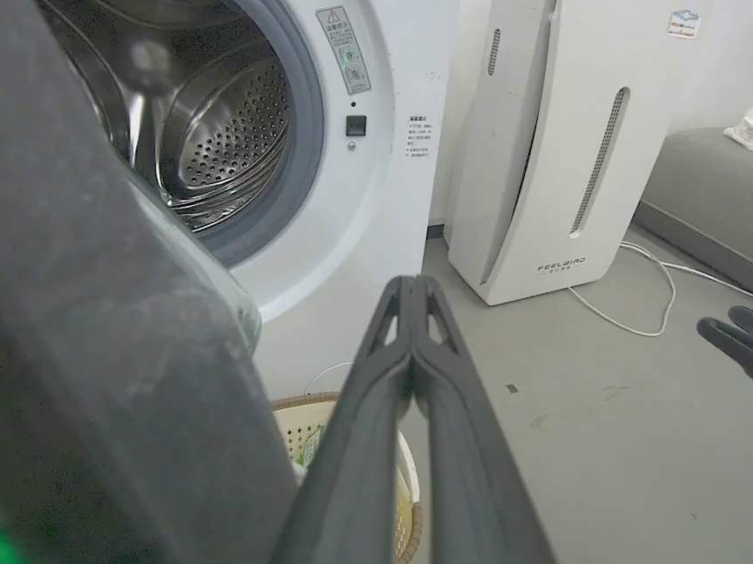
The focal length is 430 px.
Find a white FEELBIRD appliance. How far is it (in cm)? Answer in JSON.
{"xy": [596, 17], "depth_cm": 67.2}
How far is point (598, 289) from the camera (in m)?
1.12
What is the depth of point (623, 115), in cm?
81.1
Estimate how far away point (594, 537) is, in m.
0.59
